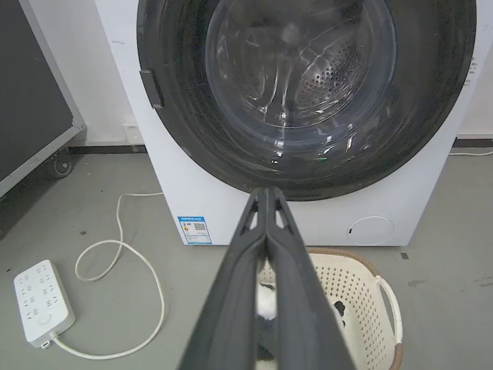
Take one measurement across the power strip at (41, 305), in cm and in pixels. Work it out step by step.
Physical size ≈ 10.9 cm
Opposite edges: (20, 314), (66, 295)
Apparent size = √((66 - 20)² + (314 - 295)²) = 50 px
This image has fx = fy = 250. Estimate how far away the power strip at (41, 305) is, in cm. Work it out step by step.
Distance from the camera = focal length · physical size / apparent size = 250 · 10.9 / 50 = 54.5 cm
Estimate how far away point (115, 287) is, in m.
0.646
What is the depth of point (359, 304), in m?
0.510
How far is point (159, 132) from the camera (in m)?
0.488
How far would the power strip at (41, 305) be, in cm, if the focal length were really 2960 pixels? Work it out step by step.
Distance from the camera = focal length · physical size / apparent size = 2960 · 10.9 / 50 = 645.3 cm
